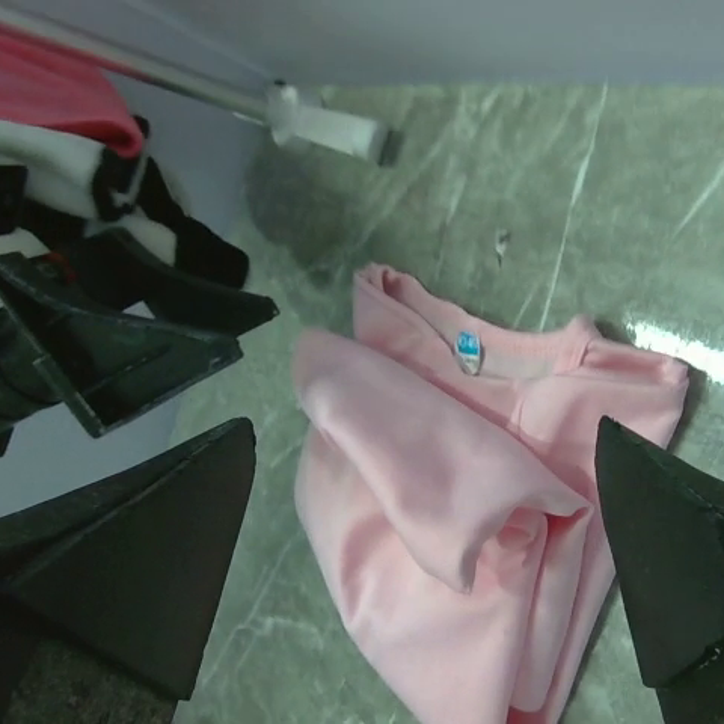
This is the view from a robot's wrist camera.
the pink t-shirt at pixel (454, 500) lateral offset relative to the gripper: 0.4 inches right
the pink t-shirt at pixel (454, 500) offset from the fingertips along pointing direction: 1.1 inches
